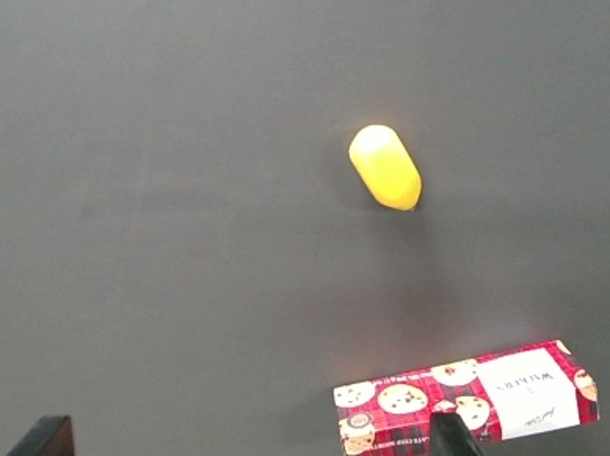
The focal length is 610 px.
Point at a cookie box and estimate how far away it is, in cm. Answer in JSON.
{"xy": [522, 392], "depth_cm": 55.8}
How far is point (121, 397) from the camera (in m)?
0.64
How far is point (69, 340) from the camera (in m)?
0.63
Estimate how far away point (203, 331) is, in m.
0.62
